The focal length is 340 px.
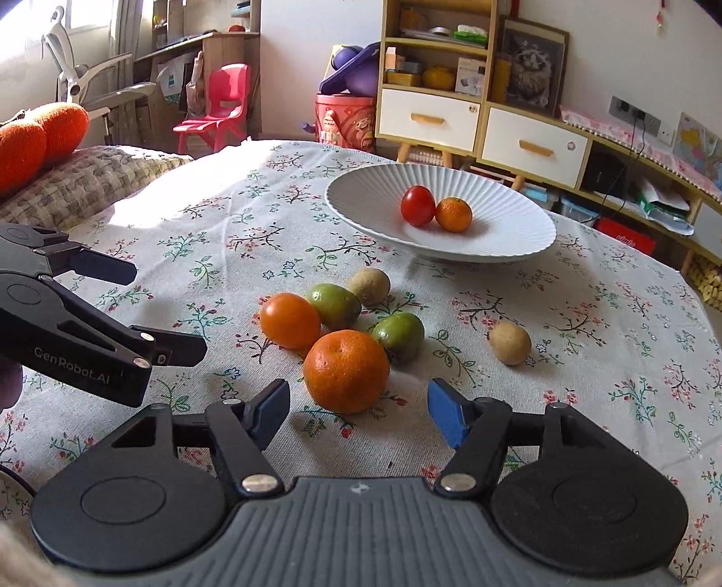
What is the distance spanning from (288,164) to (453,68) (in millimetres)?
1024

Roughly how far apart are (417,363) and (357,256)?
4.43 inches

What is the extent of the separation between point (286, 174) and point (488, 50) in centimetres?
92.6

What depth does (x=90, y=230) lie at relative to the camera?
28.6cm

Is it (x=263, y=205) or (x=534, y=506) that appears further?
(x=263, y=205)

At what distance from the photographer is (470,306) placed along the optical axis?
23.0 centimetres

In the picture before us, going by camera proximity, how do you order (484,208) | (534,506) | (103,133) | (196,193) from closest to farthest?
(534,506) → (484,208) → (196,193) → (103,133)

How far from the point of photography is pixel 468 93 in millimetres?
1018

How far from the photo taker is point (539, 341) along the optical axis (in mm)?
211

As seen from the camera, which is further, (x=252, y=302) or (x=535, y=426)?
(x=252, y=302)

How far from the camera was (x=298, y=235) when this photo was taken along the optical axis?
0.289 m

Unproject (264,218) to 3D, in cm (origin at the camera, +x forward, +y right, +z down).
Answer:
(31.0, -9.1, -8.6)

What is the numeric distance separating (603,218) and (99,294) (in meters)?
1.402

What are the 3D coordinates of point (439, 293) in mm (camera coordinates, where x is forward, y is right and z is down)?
(237, 58, -10)

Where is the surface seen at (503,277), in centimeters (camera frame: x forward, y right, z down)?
(26.8, 12.4, -2.5)

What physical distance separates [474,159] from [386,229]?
104.3 cm

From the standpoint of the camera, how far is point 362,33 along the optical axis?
1.099 m

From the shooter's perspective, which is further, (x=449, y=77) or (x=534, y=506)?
(x=449, y=77)

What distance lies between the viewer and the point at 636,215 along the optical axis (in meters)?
0.861

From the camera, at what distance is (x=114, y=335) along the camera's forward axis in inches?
4.48

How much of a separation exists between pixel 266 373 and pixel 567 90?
1.445 metres

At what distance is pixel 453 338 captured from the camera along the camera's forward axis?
0.207 meters

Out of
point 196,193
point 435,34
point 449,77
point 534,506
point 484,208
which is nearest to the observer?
point 534,506
